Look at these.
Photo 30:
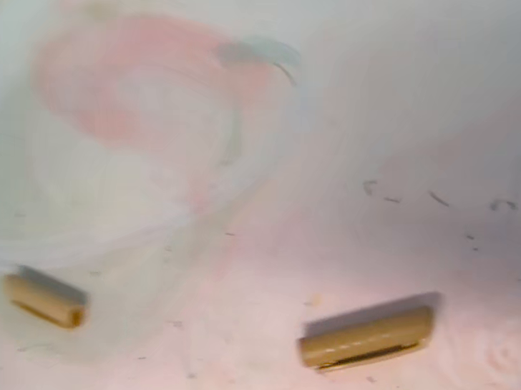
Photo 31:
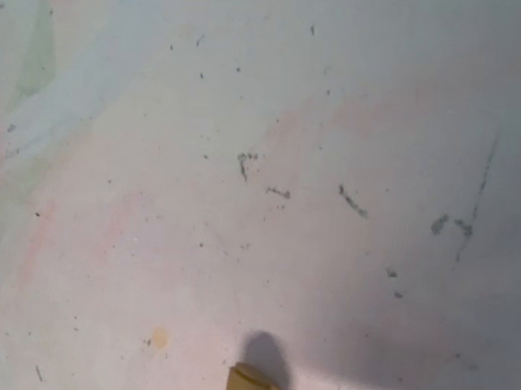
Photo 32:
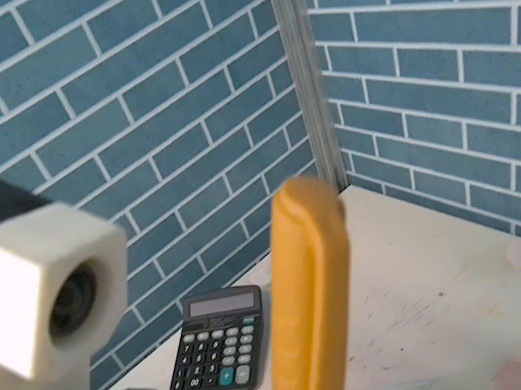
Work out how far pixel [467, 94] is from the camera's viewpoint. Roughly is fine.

60 centimeters

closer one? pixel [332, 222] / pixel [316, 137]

pixel [332, 222]

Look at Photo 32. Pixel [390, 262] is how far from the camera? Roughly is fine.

66 centimeters

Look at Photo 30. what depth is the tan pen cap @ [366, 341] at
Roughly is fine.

20 centimeters

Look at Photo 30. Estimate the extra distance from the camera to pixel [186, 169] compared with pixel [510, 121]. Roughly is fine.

5 centimeters

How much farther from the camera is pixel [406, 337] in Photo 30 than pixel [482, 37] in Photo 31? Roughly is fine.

7 centimeters

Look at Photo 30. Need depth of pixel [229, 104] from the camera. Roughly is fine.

27 centimeters

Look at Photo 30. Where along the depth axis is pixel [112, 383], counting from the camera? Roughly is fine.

24 centimeters

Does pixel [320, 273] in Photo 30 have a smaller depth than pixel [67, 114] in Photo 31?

no

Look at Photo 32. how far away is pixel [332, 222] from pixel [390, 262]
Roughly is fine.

61 centimeters

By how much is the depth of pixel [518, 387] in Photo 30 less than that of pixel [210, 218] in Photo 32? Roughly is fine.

57 centimeters

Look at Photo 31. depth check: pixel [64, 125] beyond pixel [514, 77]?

yes

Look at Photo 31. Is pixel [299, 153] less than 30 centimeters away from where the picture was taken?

yes

